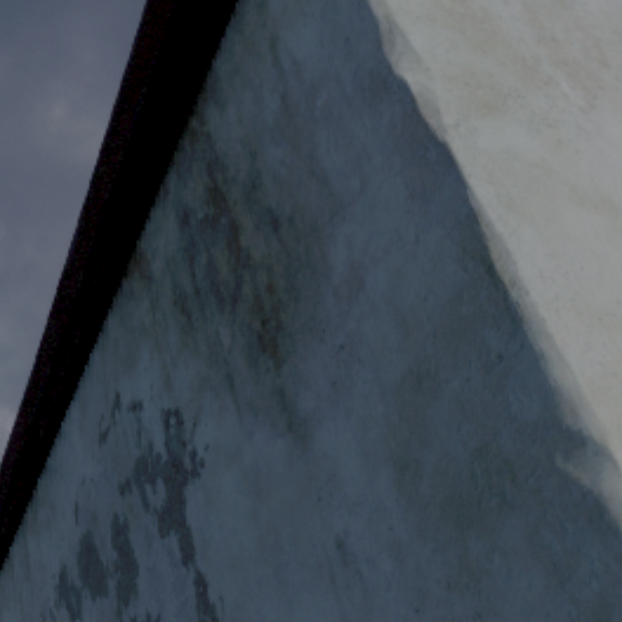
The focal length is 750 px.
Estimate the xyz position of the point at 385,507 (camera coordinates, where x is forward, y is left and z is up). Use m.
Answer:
(1.13, -0.11, -0.30)

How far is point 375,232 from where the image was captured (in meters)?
1.20

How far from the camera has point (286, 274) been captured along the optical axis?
4.65 ft

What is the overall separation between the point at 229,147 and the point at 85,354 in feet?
3.71

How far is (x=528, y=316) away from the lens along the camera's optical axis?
3.10 feet

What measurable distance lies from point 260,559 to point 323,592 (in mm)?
225

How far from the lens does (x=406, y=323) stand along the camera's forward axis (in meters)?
1.13

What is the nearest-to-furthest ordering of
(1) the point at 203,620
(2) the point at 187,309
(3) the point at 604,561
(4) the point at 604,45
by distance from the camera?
(3) the point at 604,561 < (4) the point at 604,45 < (1) the point at 203,620 < (2) the point at 187,309

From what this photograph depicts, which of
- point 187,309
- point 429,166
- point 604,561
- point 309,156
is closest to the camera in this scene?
point 604,561

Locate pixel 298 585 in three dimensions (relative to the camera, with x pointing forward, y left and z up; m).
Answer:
(1.32, 0.02, -0.50)

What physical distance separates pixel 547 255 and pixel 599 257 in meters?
0.09

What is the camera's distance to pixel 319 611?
1.26 metres

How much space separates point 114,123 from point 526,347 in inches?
57.4

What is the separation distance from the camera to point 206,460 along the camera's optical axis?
1671mm

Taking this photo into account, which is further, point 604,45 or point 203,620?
point 203,620

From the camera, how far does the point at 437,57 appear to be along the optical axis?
1.22 metres

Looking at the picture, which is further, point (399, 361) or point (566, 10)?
point (566, 10)

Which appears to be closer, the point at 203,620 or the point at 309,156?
the point at 309,156

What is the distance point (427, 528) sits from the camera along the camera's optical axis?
1054 millimetres

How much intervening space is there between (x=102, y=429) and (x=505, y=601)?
5.55 ft

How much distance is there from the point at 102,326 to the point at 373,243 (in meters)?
1.41

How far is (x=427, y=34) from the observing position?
4.10 ft

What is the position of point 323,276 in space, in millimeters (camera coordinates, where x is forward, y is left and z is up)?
(1313, -13, 49)
